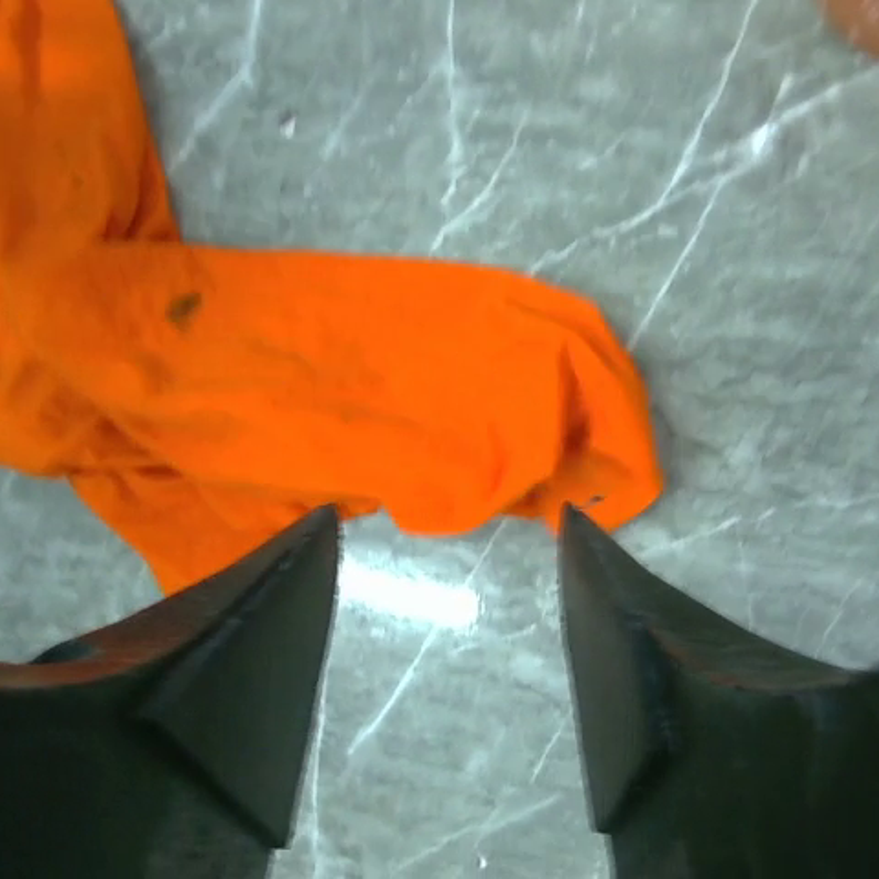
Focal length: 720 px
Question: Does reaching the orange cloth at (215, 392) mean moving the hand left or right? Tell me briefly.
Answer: Left, judging by the image.

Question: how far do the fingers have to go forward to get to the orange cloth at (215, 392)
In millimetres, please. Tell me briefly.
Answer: 142 mm forward.

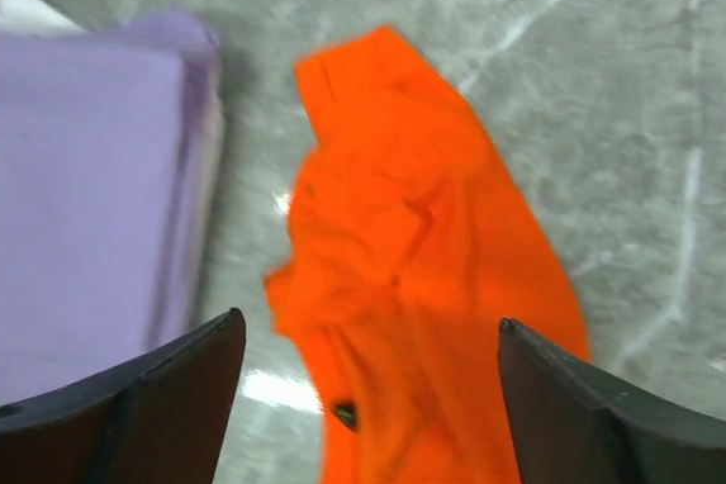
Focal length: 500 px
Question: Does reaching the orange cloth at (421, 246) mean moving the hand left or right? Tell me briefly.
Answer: Right, judging by the image.

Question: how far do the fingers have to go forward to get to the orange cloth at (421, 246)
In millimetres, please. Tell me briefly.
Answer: 108 mm forward.

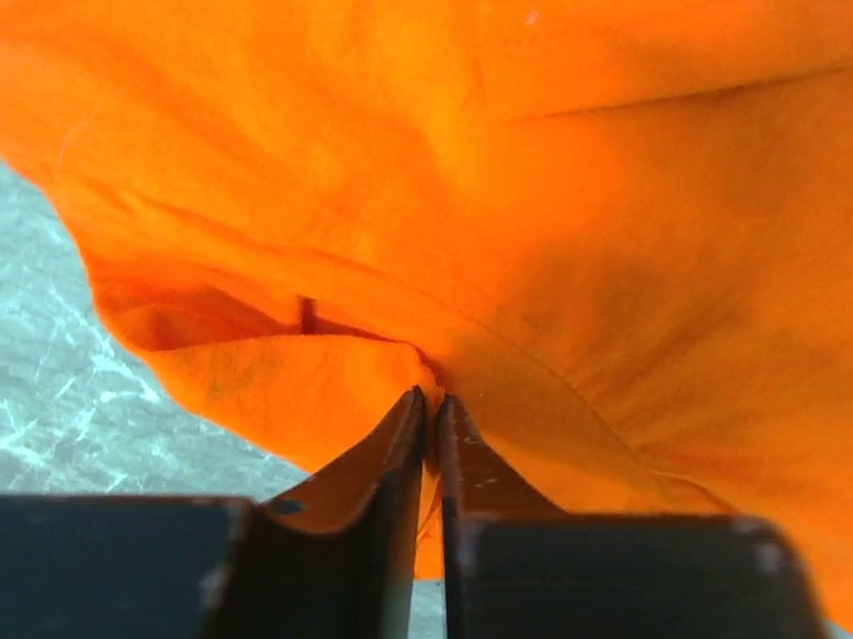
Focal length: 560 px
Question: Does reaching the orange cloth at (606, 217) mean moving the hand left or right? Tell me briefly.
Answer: Right, judging by the image.

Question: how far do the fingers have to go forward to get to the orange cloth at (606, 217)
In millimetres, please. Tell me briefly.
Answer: 16 mm forward.

